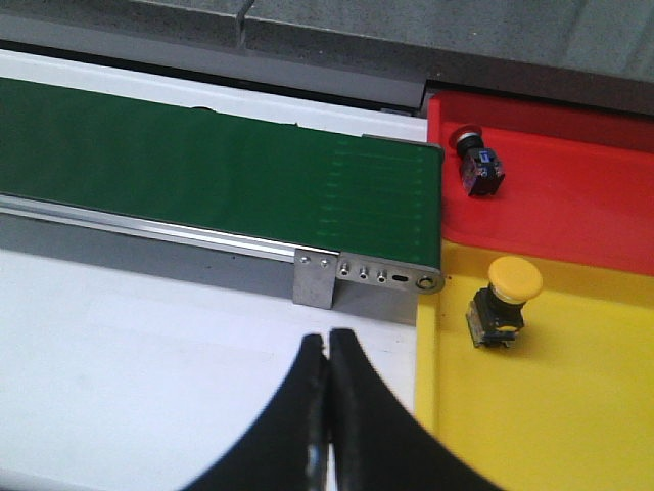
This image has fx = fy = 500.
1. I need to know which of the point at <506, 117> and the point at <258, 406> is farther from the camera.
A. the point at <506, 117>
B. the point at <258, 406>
A.
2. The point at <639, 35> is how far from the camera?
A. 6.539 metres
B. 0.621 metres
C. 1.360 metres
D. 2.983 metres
B.
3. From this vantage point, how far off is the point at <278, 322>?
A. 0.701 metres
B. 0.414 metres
B.
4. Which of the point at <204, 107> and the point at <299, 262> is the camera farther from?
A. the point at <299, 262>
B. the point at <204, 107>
B.
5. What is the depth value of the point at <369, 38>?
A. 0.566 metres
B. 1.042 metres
A.
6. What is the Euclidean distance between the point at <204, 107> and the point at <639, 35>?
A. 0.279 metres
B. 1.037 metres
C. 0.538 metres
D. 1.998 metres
C.
